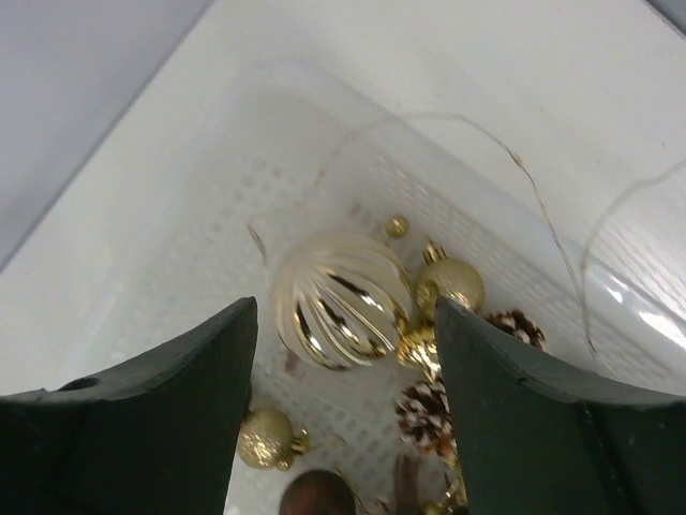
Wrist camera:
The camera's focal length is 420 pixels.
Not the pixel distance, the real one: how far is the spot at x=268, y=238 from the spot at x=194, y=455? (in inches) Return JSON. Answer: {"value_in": 8.1}
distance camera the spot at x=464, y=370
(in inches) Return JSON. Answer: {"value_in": 4.3}
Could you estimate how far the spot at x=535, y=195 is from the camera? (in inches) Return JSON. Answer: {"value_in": 9.2}
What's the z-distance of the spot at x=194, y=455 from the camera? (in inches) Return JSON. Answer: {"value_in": 3.5}
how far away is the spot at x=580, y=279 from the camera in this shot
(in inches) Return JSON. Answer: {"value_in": 5.4}
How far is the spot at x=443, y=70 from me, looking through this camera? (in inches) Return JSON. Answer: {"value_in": 9.9}
